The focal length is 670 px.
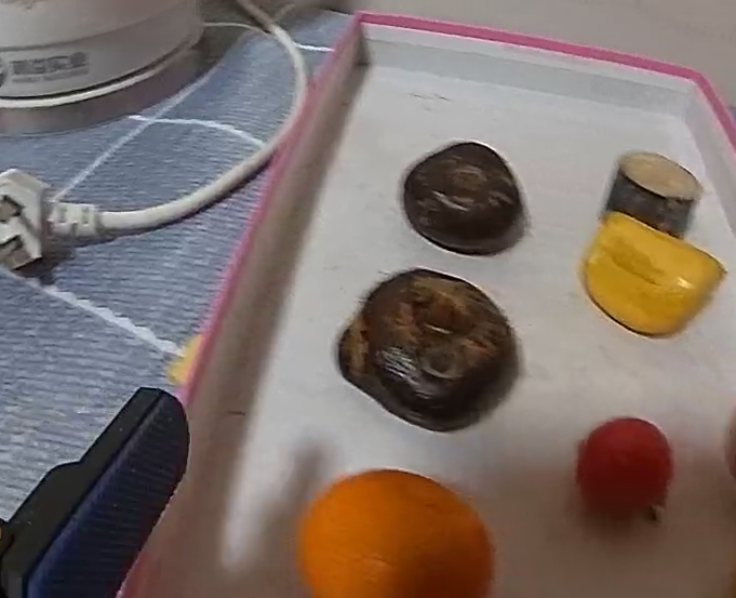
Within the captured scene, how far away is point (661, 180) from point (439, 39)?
0.15 metres

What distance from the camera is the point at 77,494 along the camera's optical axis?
0.273 ft

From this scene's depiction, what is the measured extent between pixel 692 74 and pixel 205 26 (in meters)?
0.28

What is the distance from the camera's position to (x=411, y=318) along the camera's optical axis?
181 mm

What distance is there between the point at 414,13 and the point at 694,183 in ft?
0.74

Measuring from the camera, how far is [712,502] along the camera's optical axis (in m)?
0.17

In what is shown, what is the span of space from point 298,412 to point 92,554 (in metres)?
0.11

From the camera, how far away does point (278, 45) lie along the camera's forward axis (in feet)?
1.13

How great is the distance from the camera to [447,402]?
0.573 ft

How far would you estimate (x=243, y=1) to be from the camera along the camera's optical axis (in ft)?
1.23

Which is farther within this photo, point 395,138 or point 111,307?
point 395,138

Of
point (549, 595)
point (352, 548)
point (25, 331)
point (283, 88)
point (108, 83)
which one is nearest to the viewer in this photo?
point (352, 548)

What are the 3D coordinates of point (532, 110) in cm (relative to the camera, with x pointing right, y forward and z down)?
(8.1, 31.5, -9.3)

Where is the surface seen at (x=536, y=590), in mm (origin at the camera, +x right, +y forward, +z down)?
(40, 154, 75)

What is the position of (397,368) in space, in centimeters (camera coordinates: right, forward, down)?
(0.8, 17.7, 1.8)

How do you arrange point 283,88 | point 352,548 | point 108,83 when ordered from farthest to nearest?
point 283,88
point 108,83
point 352,548

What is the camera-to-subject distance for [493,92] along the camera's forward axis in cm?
32.6

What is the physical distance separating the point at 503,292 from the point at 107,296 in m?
0.14

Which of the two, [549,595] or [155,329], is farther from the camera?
[155,329]

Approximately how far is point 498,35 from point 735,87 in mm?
164

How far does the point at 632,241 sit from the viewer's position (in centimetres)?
20.3

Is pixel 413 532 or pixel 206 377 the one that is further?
pixel 206 377

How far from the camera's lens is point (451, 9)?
1.243 feet
